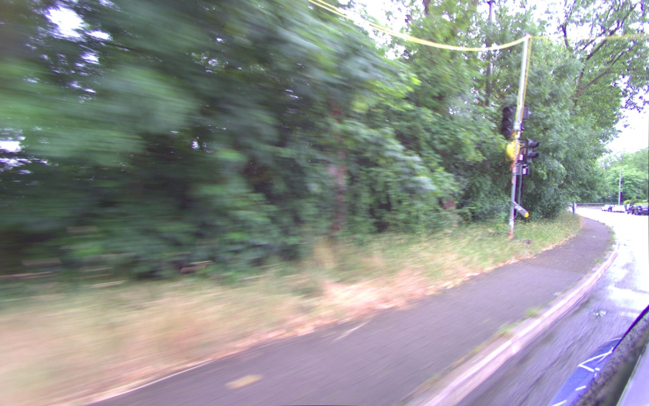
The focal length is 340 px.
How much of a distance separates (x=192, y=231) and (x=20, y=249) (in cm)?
237

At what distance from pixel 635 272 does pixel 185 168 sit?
944cm

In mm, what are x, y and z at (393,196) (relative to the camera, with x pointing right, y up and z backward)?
(1636, 63, -7450)

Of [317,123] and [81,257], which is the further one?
[317,123]

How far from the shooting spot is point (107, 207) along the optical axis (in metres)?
4.13

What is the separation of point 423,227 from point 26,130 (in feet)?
22.3

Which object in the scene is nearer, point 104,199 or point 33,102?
point 33,102

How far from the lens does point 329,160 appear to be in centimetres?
561

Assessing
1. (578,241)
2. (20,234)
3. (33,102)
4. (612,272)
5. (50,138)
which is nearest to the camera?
(50,138)

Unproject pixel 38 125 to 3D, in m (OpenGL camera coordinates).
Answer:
(-1.91, 0.48, -2.28)

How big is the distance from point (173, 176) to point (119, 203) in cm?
72

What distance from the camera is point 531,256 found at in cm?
862

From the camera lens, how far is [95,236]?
155 inches

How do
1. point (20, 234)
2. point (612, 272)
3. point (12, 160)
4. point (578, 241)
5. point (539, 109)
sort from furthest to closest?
point (578, 241), point (539, 109), point (612, 272), point (20, 234), point (12, 160)

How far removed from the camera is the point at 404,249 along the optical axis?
640 cm

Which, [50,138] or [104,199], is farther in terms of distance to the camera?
[104,199]

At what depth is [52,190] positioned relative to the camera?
3476 millimetres

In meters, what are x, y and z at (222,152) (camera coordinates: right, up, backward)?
(-0.96, 0.44, -3.29)

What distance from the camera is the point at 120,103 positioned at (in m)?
2.53

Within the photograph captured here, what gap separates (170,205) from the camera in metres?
5.42

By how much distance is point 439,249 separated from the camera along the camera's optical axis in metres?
6.16

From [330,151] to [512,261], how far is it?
16.3 feet

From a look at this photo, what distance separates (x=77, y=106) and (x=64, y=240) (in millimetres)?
2091
